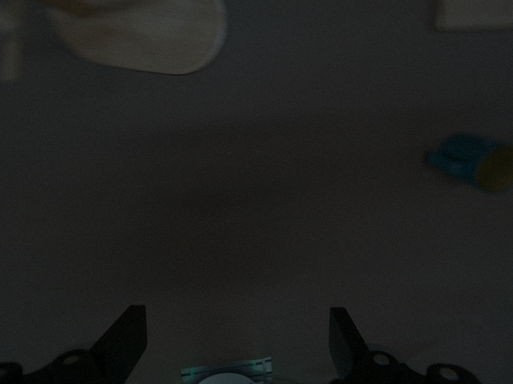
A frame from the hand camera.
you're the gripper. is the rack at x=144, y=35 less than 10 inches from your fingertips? Nope
